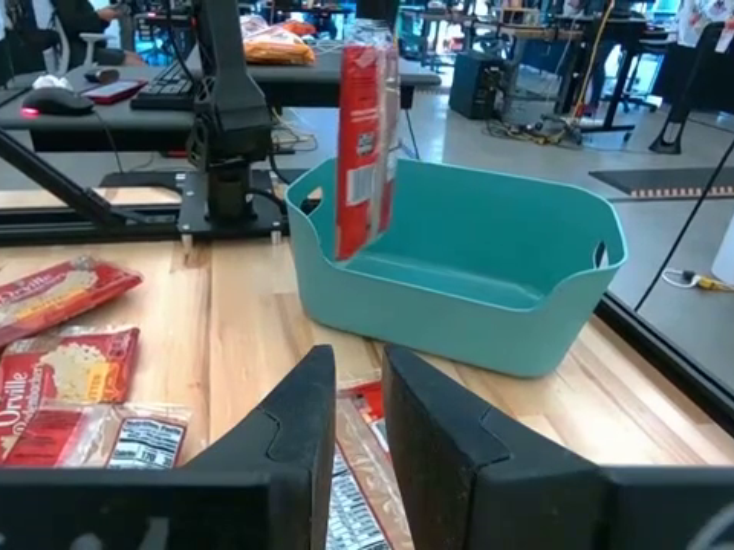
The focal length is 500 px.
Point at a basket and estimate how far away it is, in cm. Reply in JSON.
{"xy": [473, 275], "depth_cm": 54.4}
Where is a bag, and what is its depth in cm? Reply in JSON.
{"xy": [363, 145], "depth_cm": 37.8}
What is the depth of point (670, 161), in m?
3.610
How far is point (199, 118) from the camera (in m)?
0.549
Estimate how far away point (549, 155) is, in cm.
359.4
